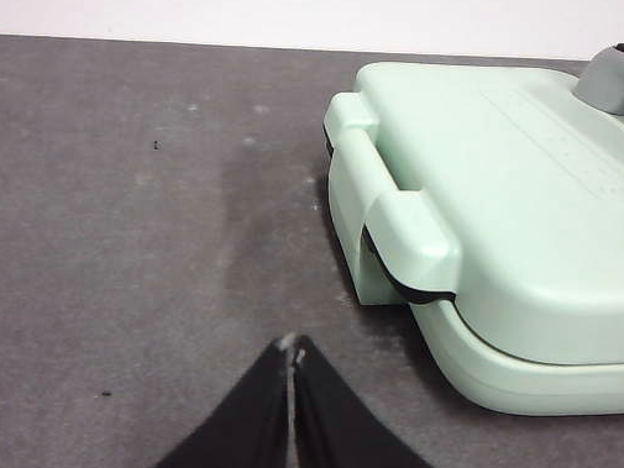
Q1. The spot at pixel (163, 242) or the spot at pixel (295, 455): which one is nearer the camera?
A1. the spot at pixel (295, 455)

Q2. The spot at pixel (244, 61) or the spot at pixel (19, 126): which one is nearer the camera?
A2. the spot at pixel (19, 126)

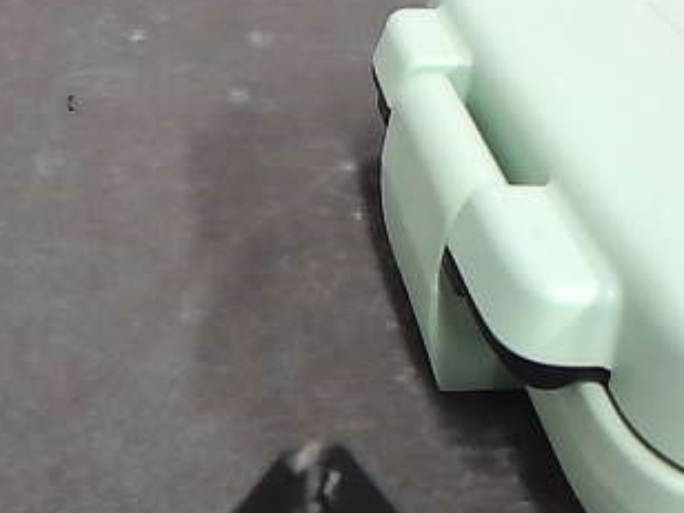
Q3. The spot at pixel (238, 234) or the spot at pixel (538, 476): which one is nearer the camera?
A3. the spot at pixel (538, 476)

